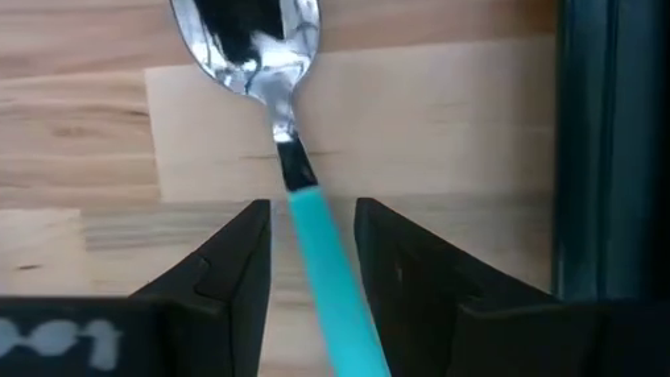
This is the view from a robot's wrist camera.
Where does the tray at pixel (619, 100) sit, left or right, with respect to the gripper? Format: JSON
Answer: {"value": "right"}
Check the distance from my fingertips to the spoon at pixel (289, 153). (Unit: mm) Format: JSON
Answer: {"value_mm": 24}
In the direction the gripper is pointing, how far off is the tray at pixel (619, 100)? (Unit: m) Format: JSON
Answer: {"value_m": 0.010}
